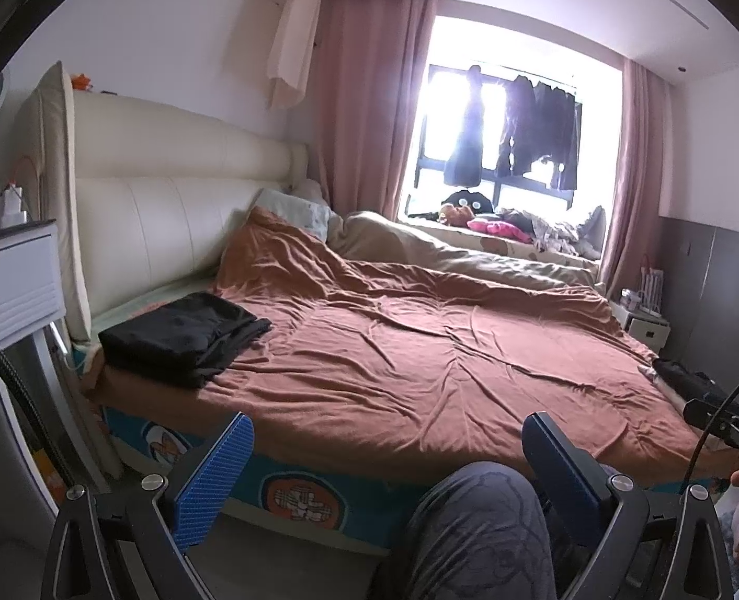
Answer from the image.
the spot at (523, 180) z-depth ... 91.7 inches
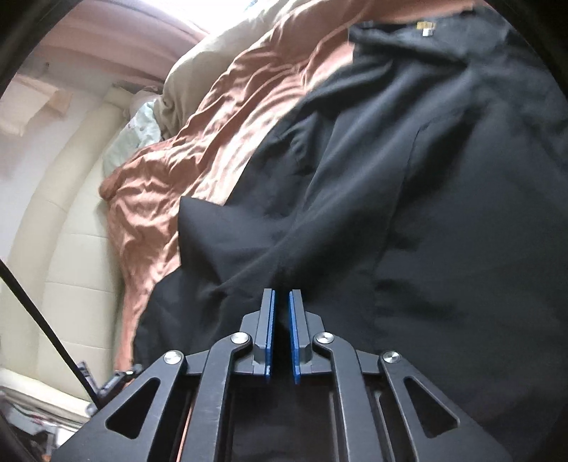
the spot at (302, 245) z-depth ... 5.3 inches
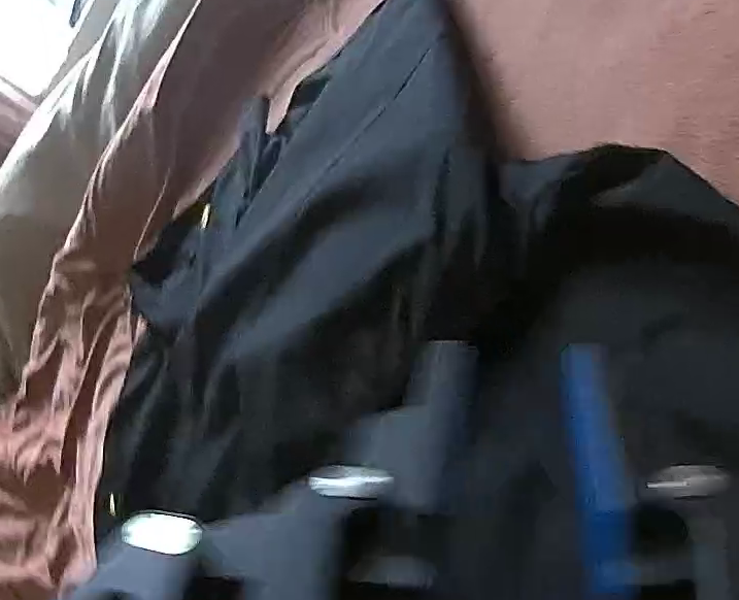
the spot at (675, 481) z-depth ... 2.9 inches
